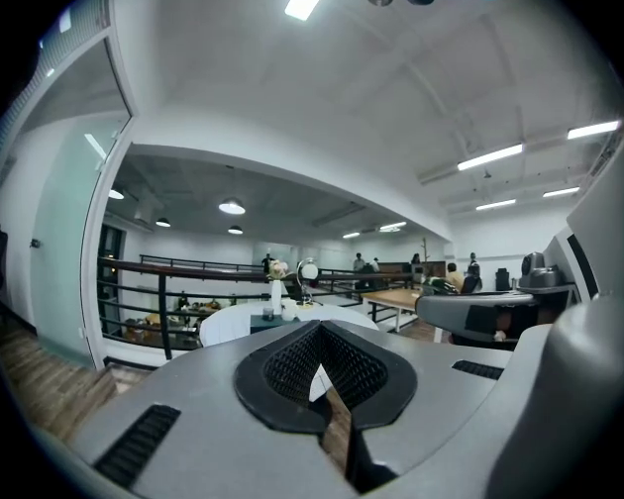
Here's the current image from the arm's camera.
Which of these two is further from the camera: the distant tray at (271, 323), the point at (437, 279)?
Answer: the point at (437, 279)
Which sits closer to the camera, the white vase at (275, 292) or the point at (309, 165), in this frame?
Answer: the white vase at (275, 292)
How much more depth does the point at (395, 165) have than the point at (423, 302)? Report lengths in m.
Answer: about 2.63 m
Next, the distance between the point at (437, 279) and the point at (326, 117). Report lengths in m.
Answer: about 2.85 m
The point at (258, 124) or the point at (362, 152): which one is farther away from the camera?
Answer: the point at (362, 152)
